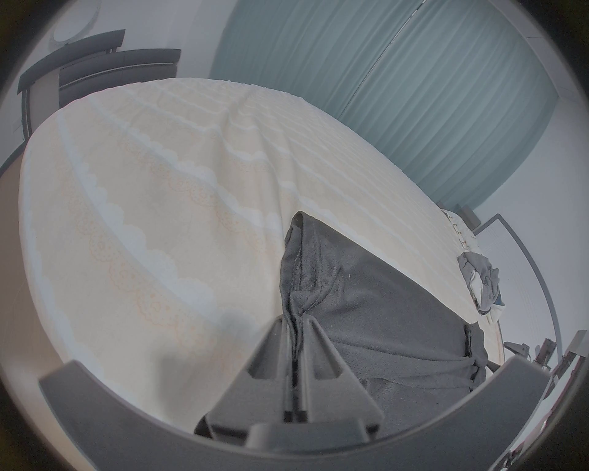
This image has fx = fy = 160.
What is the depth value of the surface at (338,336) in inches? Round it.
4in
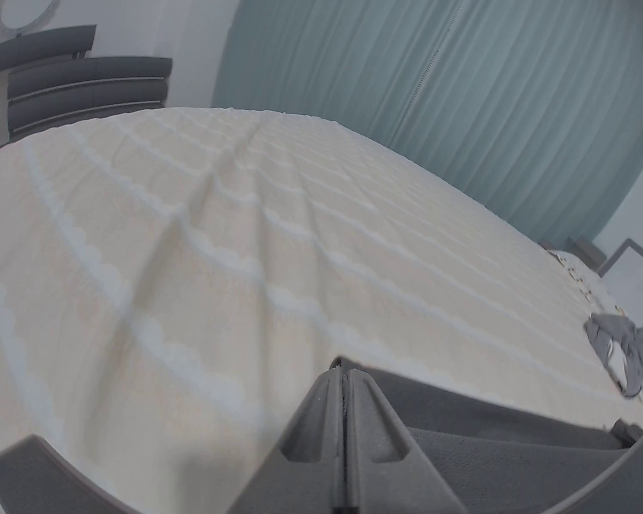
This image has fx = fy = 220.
What is the depth value of the surface at (508,127) in inches? Round it.
39in
